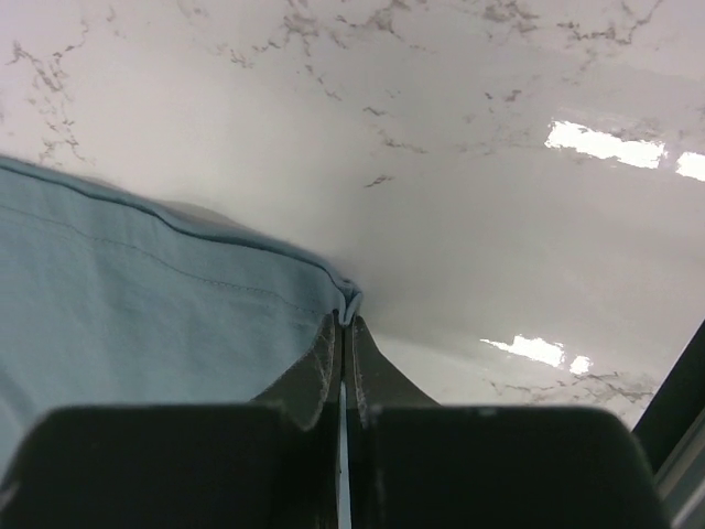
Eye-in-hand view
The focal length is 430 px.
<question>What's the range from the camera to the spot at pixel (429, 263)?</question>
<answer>Around 14.3 centimetres</answer>
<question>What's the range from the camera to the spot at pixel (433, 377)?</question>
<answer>Around 15.6 centimetres</answer>
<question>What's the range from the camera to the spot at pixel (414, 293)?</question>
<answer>Around 14.8 centimetres</answer>
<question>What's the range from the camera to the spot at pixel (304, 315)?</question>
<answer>Around 16.2 centimetres</answer>
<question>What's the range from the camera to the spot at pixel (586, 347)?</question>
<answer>Around 13.7 centimetres</answer>
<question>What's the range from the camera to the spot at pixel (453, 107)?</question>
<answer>Around 12.6 centimetres</answer>
